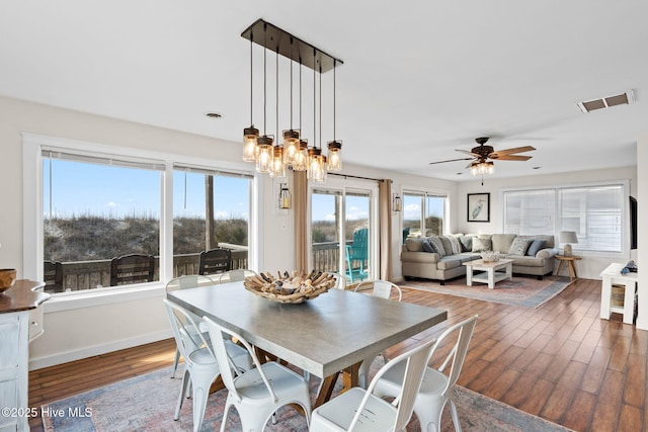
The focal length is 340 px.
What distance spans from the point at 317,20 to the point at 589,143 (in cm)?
469

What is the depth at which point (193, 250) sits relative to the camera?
4258 millimetres

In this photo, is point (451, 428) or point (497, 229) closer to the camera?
point (451, 428)

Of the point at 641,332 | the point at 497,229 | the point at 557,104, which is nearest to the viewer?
the point at 557,104

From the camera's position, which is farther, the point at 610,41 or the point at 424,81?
the point at 424,81

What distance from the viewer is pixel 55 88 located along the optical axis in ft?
9.02

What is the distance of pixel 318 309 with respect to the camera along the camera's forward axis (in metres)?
2.29

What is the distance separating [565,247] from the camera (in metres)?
7.38

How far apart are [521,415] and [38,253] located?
423cm

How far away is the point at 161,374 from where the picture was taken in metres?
2.94

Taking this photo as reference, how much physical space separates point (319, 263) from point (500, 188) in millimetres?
5656

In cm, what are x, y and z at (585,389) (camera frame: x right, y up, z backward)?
(209, -138, -270)

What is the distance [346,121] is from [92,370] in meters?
3.43

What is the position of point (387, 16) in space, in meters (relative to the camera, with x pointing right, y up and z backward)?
(0.34, 1.06, -1.80)

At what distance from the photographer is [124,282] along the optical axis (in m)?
3.73

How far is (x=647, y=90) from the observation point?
9.17 ft

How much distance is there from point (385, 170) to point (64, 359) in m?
5.92

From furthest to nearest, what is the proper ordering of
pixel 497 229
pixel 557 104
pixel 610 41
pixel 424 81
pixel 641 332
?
1. pixel 497 229
2. pixel 641 332
3. pixel 557 104
4. pixel 424 81
5. pixel 610 41

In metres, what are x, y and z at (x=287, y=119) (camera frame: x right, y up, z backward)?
(-0.39, 1.03, -3.60)

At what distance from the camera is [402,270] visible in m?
7.50

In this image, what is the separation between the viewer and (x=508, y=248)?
8078mm

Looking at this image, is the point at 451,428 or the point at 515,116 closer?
the point at 451,428

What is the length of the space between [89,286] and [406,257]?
18.8 ft
